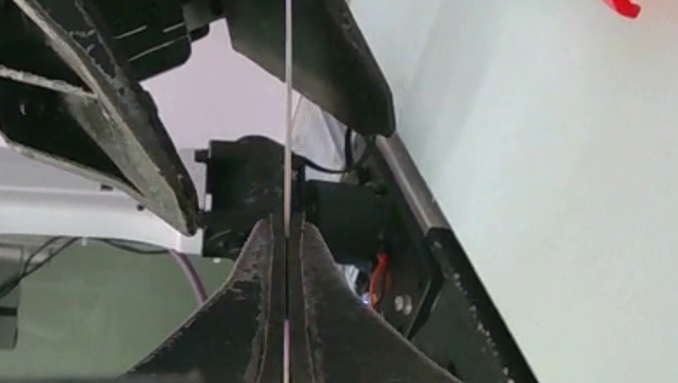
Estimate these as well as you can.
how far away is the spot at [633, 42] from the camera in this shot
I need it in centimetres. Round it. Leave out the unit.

36

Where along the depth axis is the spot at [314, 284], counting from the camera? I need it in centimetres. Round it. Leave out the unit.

11

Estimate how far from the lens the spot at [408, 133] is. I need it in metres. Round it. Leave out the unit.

0.59

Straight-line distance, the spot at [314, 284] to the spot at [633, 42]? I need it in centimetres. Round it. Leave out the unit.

30

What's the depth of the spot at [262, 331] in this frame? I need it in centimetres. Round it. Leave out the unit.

9

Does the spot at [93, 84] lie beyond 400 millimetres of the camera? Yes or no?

No.

